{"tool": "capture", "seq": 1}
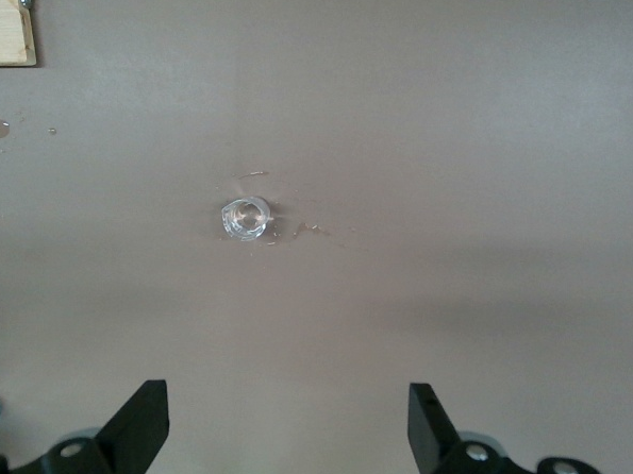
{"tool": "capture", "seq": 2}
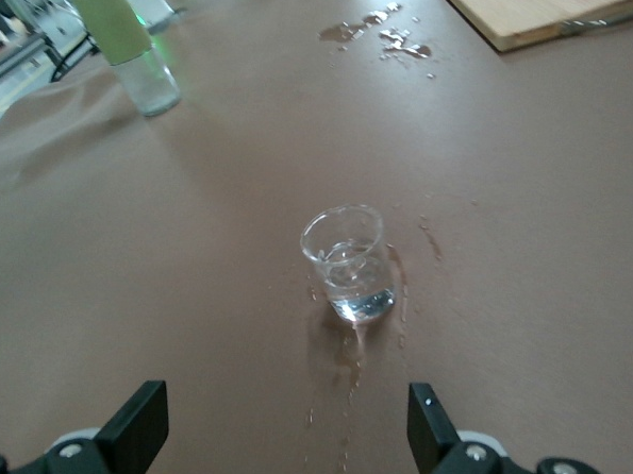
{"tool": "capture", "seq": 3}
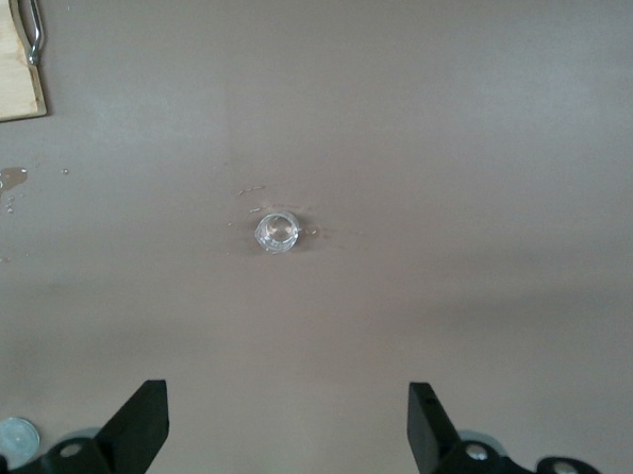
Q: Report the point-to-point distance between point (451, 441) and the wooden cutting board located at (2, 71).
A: Approximately 65 centimetres.
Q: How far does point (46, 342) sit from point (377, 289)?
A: ~49 centimetres
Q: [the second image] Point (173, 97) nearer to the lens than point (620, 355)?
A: No.
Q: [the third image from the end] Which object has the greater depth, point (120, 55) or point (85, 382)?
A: Point (85, 382) is farther.
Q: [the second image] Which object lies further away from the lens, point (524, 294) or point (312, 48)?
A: Point (312, 48), I'd say.
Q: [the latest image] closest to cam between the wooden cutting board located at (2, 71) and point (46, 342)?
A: The wooden cutting board located at (2, 71), I think.
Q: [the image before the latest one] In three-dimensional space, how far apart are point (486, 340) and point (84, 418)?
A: ~26 centimetres
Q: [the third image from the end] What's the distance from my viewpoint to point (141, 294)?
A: Estimated at 55 centimetres.
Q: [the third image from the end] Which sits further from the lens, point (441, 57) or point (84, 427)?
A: Point (84, 427) is the farther one.
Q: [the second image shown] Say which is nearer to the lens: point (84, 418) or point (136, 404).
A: Point (136, 404), it seems.
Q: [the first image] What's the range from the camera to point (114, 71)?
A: I'd estimate 49 centimetres.
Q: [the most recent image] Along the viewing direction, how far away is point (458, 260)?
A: 56 centimetres, roughly.
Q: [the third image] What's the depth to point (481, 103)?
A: 52 centimetres.
